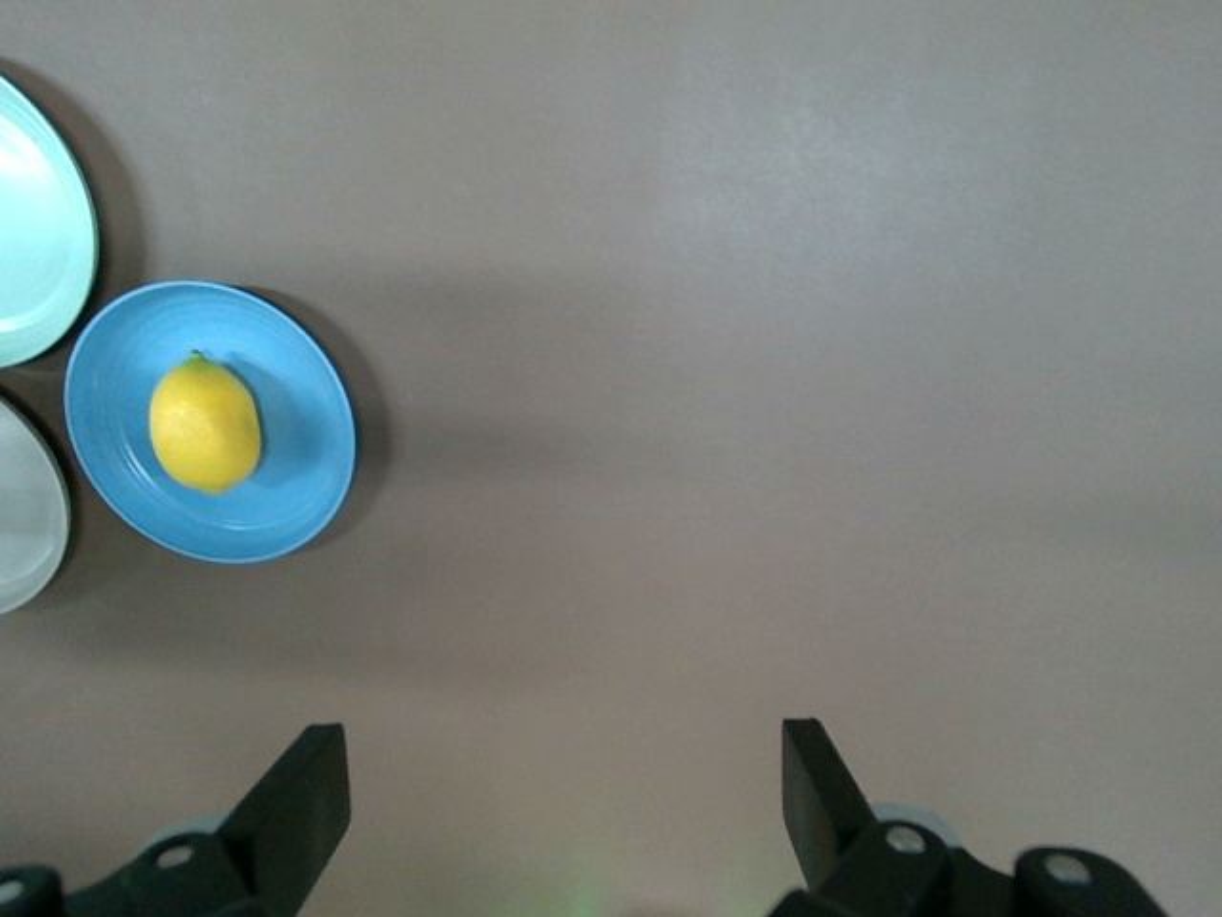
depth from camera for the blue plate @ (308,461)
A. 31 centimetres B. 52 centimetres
B. 52 centimetres
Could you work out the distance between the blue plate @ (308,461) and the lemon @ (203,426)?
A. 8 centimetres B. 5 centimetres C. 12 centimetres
A. 8 centimetres
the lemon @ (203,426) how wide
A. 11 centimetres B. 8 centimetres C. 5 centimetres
B. 8 centimetres
